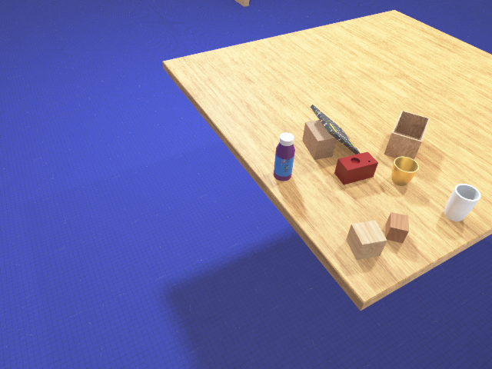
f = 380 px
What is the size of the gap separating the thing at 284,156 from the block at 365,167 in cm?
10.3
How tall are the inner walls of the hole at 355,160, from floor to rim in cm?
0.7
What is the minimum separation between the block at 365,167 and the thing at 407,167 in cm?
3.3
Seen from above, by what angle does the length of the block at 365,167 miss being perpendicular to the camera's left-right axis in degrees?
68
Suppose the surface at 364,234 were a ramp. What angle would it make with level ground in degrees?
0
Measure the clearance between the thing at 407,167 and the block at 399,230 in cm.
11.8
